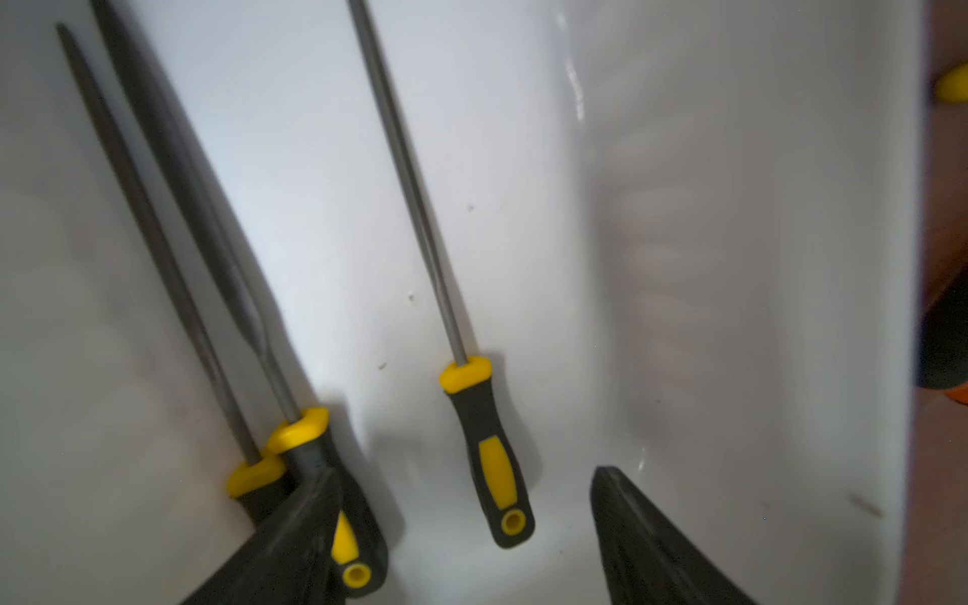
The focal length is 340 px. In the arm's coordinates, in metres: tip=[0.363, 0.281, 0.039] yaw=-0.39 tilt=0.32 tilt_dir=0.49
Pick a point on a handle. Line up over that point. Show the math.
Handle: at (495, 471)
Where the gripper would land: (463, 454)
Gap right in the picture ≈ 0.010 m
Gap up in the picture ≈ -0.004 m
Picture right, in the arm's axes = (cos(yaw), sin(yaw)) = (cos(-0.39), sin(-0.39)) = (0.925, -0.380)
Picture up, in the arm's axes = (-sin(yaw), cos(yaw)) = (0.380, 0.925)
Move = gap right × picture right + gap up × picture up = 0.010 × (0.925, -0.380) + (-0.004) × (0.380, 0.925) = (0.008, -0.007) m
Target = tip + move = (0.363, 0.281) + (0.008, -0.007) = (0.371, 0.274) m
Length of the move = √(0.008² + (-0.007)²) = 0.011 m
Already lined up (within 0.02 m)? 0.011 < 0.02, so yes
